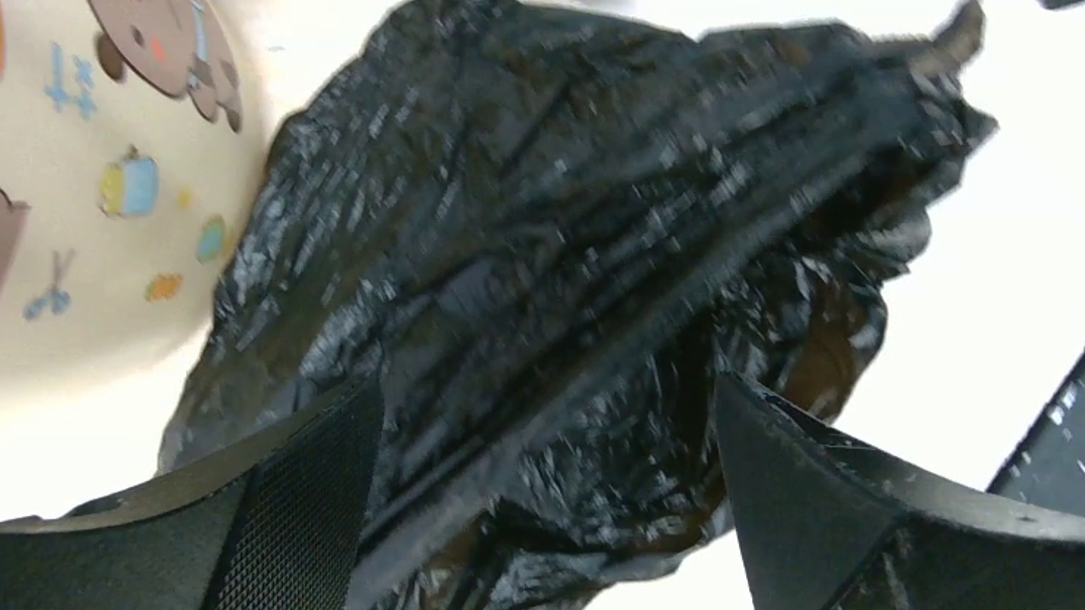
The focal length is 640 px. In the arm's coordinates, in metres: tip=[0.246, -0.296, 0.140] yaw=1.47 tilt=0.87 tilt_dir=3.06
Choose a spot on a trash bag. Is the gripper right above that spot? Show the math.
Trash bag: pixel (591, 207)
Where the gripper would land: (548, 388)
Offset right in the picture: about 0.010 m
Offset up in the picture: about 0.041 m
Picture right, in the arm's axes = (cos(yaw), sin(yaw)) = (cos(1.47), sin(1.47)) = (0.101, 0.995)
Picture up, in the arm's axes = (-sin(yaw), cos(yaw)) = (-0.995, 0.101)
Move = offset right * picture right + offset up * picture up = 0.010 * (0.101, 0.995) + 0.041 * (-0.995, 0.101) = (-0.040, 0.014) m
New position = tip + move = (0.246, -0.296) + (-0.040, 0.014) = (0.206, -0.282) m
Distance to move = sqrt((-0.040)^2 + 0.014^2) = 0.042 m
Lined up (within 0.02 m)? 0.042 >= 0.02, so no
